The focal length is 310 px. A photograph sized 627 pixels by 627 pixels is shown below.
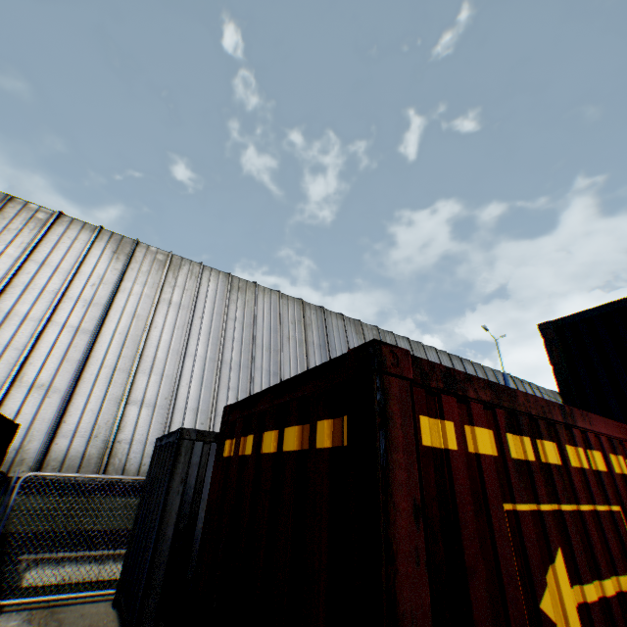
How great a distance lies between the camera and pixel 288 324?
16.3m

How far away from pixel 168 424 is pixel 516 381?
29.2 m

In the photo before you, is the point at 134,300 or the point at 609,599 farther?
the point at 134,300

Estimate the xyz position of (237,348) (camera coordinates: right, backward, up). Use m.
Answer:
(-3.32, -13.71, -1.52)

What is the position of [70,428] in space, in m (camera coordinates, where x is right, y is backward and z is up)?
(-6.98, -8.98, -3.30)

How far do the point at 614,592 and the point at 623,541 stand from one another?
1.65 feet

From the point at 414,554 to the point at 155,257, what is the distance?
599 inches

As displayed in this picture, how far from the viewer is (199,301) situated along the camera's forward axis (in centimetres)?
1403

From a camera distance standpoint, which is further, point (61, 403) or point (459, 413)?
point (61, 403)

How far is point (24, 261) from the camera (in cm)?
1084

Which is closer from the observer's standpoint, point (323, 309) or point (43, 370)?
point (43, 370)

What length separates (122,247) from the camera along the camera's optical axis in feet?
44.1

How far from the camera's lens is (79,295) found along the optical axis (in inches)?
444

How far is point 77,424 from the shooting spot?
913cm

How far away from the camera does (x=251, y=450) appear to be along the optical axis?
2752 mm

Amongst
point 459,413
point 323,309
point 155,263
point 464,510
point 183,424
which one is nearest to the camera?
point 464,510

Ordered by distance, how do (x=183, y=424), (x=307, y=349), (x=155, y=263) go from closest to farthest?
(x=183, y=424) < (x=155, y=263) < (x=307, y=349)

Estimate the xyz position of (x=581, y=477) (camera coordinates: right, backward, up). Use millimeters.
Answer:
(2249, -2631, -1377)

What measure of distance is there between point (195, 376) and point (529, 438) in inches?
450

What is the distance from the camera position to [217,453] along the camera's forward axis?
11.3ft

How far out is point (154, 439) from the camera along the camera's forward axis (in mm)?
9984

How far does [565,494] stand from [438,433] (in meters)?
1.40

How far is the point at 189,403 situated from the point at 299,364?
5452 millimetres
